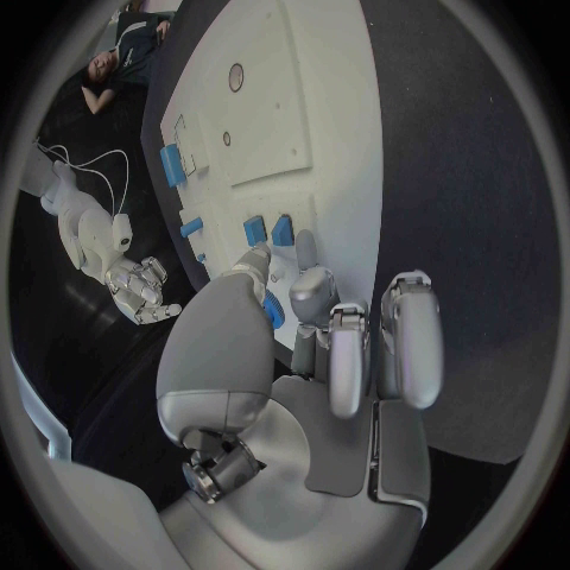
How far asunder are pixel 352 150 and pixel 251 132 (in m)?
0.088

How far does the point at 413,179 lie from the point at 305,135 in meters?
0.077

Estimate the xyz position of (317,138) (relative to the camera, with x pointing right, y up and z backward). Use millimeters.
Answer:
(21, 84, -95)

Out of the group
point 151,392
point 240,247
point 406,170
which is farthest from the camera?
point 151,392

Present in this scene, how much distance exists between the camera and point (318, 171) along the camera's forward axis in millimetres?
108

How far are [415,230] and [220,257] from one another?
0.274 meters

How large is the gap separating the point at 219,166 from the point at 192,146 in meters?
0.045

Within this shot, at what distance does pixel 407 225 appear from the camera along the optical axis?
0.297 ft

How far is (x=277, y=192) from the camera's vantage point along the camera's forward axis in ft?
0.452

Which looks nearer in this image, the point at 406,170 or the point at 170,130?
the point at 406,170

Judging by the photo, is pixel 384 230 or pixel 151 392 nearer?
pixel 384 230

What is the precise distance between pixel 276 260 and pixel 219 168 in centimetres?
11.9

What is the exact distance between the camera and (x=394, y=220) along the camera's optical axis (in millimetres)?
95

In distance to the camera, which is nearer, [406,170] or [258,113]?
[406,170]

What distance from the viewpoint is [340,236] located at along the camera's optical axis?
12.4 cm

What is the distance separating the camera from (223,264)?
0.273 metres

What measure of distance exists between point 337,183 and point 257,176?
75 mm

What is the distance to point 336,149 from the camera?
0.092 metres

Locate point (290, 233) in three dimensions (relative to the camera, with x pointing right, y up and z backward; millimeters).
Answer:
(3, 37, -136)

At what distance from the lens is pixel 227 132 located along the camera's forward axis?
13.1 cm

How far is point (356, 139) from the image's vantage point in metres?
0.082

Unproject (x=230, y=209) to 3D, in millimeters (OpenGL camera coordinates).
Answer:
(-73, 80, -194)

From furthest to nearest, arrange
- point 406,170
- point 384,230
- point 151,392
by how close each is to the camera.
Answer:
point 151,392 → point 384,230 → point 406,170
